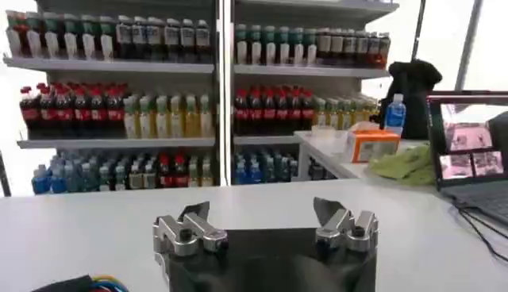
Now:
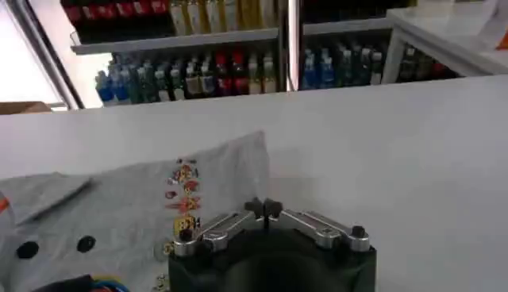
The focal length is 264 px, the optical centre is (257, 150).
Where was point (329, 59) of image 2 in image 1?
[257, 164]
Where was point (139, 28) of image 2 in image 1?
[92, 130]
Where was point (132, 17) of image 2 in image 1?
[87, 121]
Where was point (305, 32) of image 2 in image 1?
[235, 142]
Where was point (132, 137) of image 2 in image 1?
[82, 216]
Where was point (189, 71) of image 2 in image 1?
[134, 168]
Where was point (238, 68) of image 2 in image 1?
[179, 168]
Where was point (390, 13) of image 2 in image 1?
[296, 134]
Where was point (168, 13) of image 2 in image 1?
[122, 120]
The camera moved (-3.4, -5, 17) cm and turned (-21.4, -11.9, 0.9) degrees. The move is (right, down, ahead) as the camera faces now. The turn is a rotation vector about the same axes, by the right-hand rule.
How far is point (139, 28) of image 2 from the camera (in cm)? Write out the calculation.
Same point in image 1: (92, 130)
Lens distortion: small
Corrected for the turn = (92, 130) rotated by (21.4, 11.9, -0.9) degrees = (148, 33)
Parallax in x = 148 - 139 = 9 px, too small to triangulate
Depth by eye ~ 110.9 cm
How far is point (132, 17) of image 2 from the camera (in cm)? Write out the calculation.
Same point in image 1: (87, 121)
Lens distortion: small
Corrected for the turn = (87, 121) rotated by (21.4, 11.9, -0.9) degrees = (142, 23)
Parallax in x = 142 - 132 = 10 px
Pixels from centre = 142 - 257 = -115 px
Depth = (focal length * move right - pixels from centre * move ahead) / parallax = (264 * (-3.4) - (-115) * 17) / 10 = (-897.6 - (-1955)) / 10 = 1057.4 / 10 = 105.7 cm
